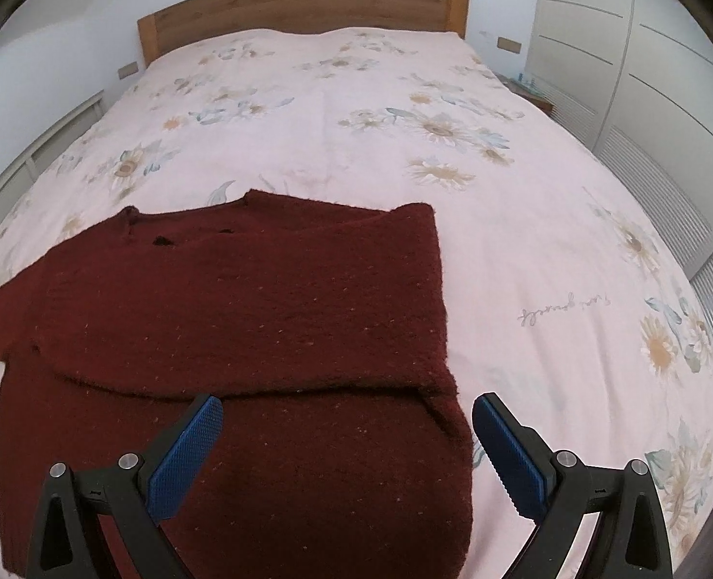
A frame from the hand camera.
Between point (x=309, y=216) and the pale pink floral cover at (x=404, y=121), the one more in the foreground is point (x=309, y=216).
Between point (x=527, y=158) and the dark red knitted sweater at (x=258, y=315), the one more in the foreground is the dark red knitted sweater at (x=258, y=315).
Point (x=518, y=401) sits 7.2 inches from the camera.
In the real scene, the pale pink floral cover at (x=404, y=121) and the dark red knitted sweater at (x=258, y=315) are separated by 16.6 inches, point to point.
